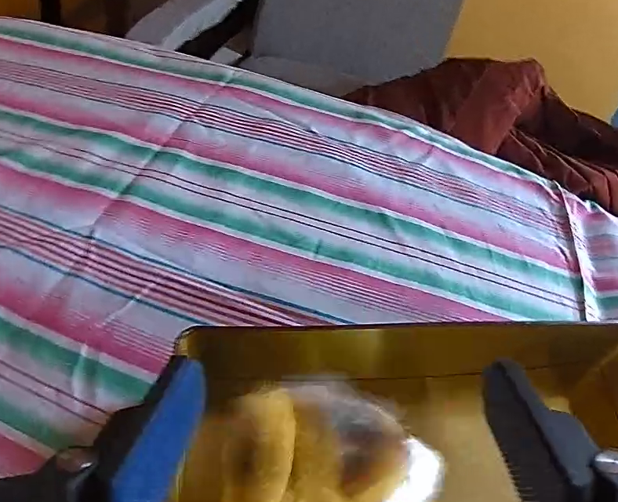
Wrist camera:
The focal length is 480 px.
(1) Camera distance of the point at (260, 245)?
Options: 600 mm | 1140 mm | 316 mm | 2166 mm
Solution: 316 mm
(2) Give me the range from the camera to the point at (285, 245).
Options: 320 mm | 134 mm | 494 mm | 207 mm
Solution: 320 mm
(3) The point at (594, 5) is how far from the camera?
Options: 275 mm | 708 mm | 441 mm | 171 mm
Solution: 708 mm
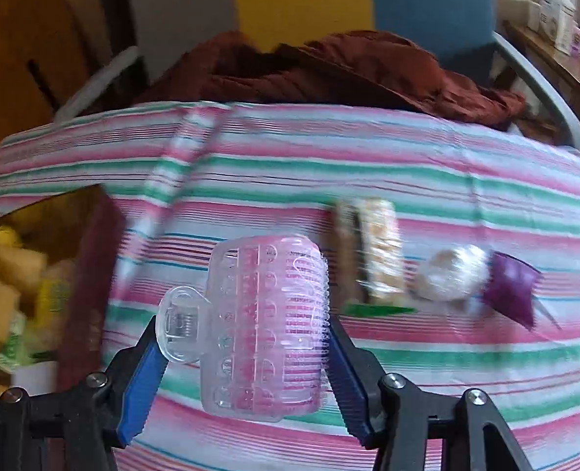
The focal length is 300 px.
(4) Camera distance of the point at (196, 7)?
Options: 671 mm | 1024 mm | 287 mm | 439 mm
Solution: 671 mm
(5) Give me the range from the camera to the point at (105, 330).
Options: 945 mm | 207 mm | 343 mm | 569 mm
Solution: 207 mm
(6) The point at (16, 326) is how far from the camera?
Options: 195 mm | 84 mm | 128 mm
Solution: 195 mm
